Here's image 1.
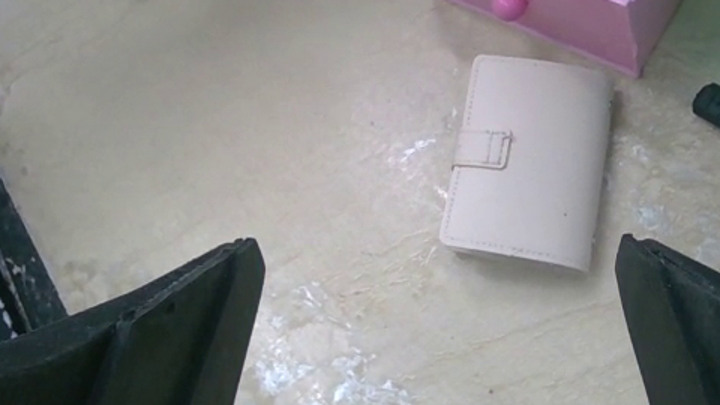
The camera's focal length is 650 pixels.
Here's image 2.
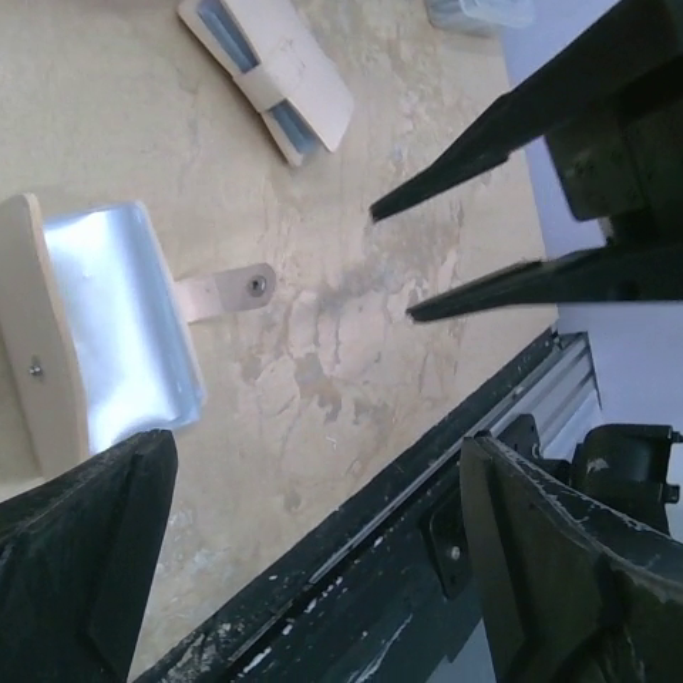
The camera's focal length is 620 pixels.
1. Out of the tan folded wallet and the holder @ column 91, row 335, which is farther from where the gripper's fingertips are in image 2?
the tan folded wallet
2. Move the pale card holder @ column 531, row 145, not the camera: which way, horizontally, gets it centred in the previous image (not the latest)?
left
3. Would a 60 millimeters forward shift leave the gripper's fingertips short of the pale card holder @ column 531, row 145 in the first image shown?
yep
